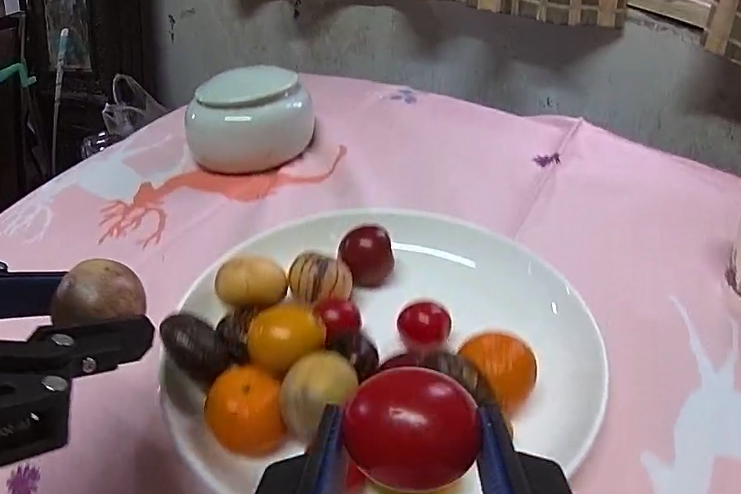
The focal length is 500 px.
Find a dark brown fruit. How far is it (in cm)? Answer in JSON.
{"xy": [192, 343], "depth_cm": 24.2}
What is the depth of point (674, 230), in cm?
42.3
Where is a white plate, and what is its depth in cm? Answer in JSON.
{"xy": [483, 276], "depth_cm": 35.0}
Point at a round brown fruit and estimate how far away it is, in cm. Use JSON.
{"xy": [101, 291], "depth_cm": 15.9}
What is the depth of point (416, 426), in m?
0.106
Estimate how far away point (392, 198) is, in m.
0.435
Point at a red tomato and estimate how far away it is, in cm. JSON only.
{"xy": [410, 420], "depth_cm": 10.6}
